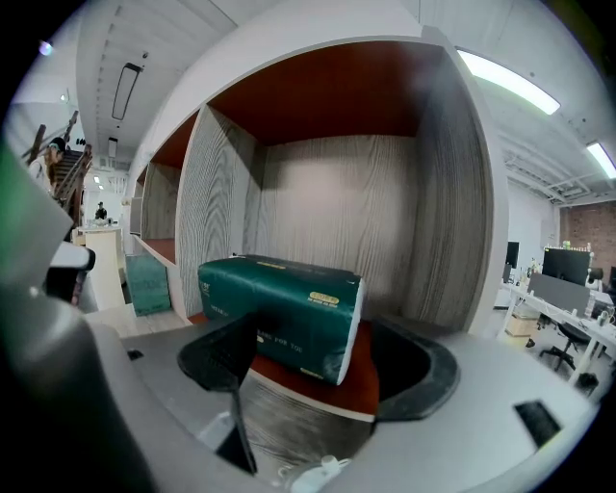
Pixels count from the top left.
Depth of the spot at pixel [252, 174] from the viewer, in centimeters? 21.7 cm.
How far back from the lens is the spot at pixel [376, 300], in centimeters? 17.6 cm.
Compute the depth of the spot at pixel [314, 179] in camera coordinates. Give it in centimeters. 20.2 cm.
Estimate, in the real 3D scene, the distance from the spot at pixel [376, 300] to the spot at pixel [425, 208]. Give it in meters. 0.127 m.
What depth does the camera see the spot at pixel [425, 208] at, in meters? 0.123 m.
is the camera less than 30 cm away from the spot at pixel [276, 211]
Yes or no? Yes.
